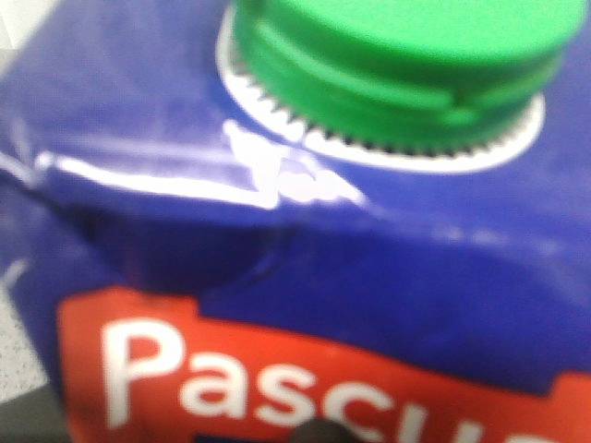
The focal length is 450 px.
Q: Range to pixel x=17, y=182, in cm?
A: 2.6cm.
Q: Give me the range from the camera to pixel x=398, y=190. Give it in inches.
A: 1.3in.
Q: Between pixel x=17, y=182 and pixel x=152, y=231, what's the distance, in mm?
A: 8mm.
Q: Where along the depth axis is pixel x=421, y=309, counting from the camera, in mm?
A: 33mm.
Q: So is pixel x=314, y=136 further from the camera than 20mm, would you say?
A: Yep.
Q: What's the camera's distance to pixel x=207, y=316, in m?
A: 0.039m.
